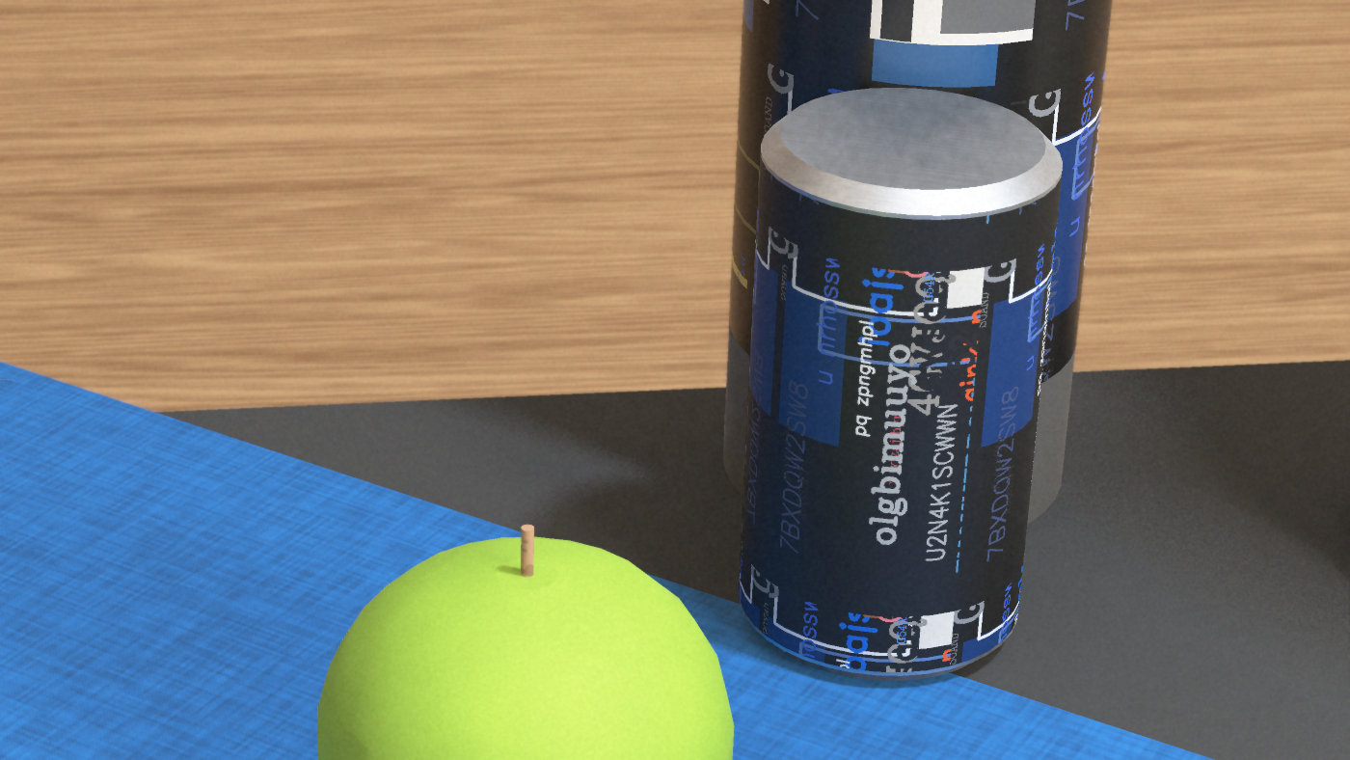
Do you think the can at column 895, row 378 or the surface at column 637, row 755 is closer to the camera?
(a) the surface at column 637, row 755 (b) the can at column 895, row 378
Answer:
a
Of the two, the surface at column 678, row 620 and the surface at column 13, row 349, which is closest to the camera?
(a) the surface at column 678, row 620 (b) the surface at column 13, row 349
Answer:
a
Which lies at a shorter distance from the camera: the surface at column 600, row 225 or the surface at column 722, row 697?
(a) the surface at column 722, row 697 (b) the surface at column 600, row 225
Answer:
a
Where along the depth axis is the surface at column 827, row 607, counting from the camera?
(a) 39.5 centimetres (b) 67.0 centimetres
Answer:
b
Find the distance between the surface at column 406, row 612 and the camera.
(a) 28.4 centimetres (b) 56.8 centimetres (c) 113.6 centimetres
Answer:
b
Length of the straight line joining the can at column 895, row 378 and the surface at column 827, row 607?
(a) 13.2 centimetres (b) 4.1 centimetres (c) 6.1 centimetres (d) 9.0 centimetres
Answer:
c
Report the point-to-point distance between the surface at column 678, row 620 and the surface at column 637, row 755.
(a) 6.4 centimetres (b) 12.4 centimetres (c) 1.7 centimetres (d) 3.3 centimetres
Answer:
d
